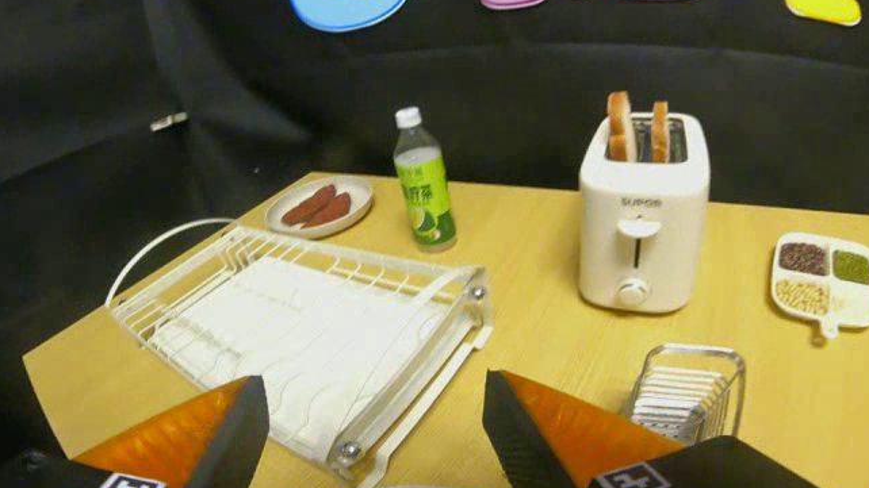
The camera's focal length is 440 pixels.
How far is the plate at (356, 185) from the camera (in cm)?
75.8
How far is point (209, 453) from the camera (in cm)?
8.8
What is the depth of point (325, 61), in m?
0.806
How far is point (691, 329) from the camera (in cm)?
33.2
